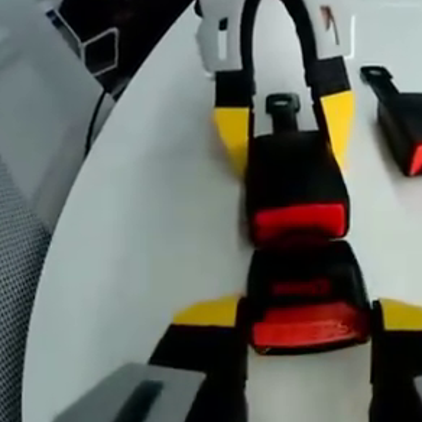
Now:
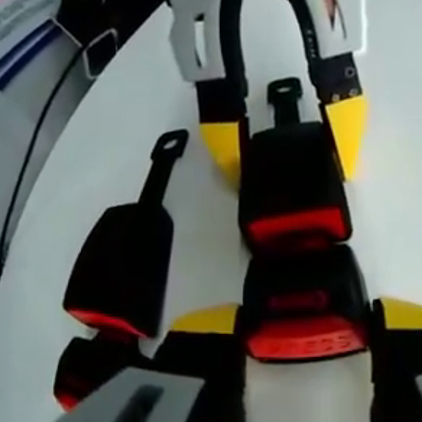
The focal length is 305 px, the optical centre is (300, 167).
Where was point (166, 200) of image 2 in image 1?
hidden
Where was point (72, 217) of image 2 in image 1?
[173, 159]
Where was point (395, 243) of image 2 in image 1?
out of view
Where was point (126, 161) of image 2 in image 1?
hidden
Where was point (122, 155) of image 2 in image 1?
hidden
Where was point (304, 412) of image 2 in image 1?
out of view
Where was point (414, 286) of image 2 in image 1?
out of view
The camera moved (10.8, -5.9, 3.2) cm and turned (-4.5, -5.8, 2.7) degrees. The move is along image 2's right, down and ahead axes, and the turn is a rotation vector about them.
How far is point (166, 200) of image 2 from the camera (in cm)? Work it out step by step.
Same point in image 1: hidden, so can't triangulate
Depth ≈ 18.9 cm
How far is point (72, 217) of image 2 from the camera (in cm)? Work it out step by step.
Same point in image 1: (173, 159)
Lens distortion: too large to triangulate
Depth ≈ 19.1 cm
